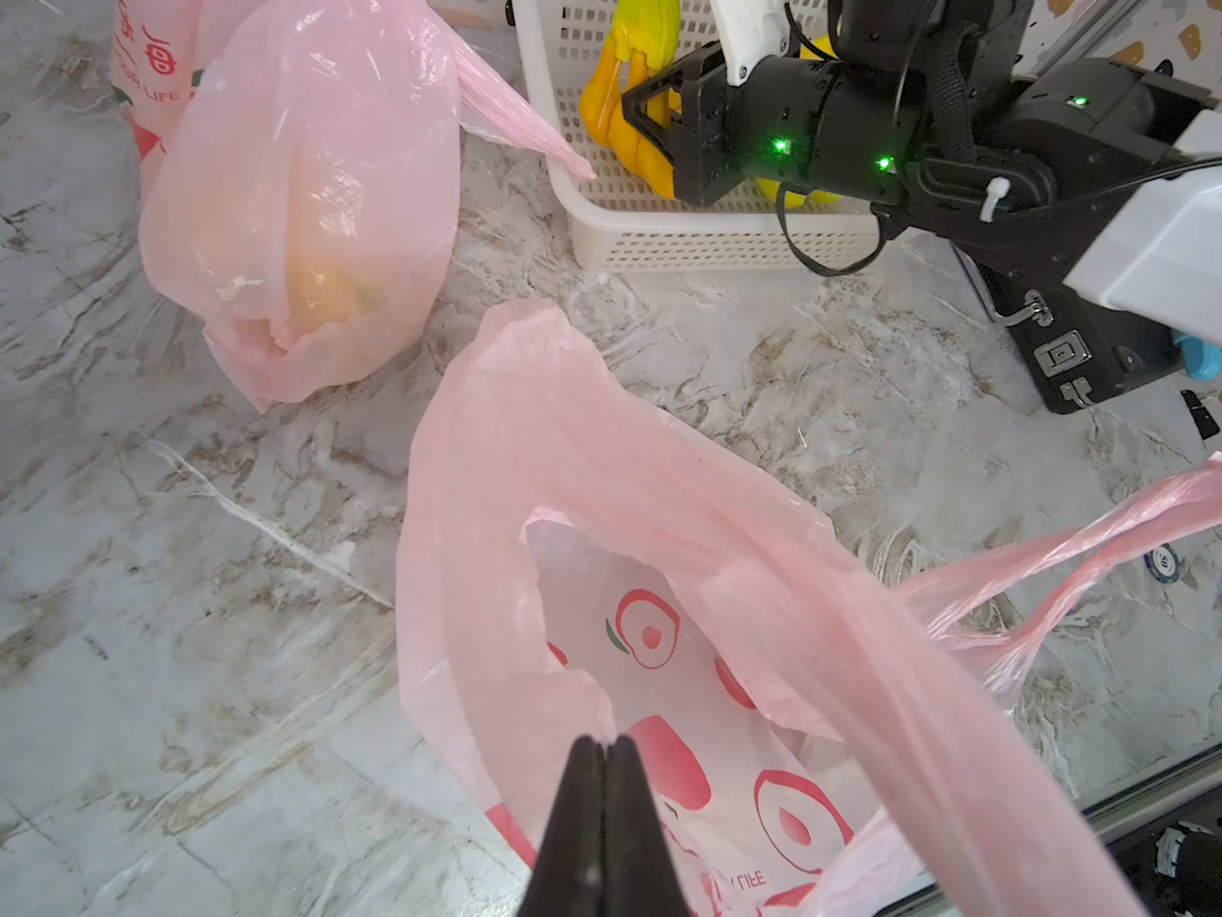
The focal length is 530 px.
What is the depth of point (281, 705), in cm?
30.8
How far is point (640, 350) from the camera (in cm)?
42.8
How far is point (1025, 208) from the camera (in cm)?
22.3
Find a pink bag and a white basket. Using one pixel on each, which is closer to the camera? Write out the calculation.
Pink bag: pixel (298, 85), depth ≈ 22.3 cm
White basket: pixel (630, 227), depth ≈ 33.3 cm
Compare the depths: 22.3 < 33.3
Closer: pink bag
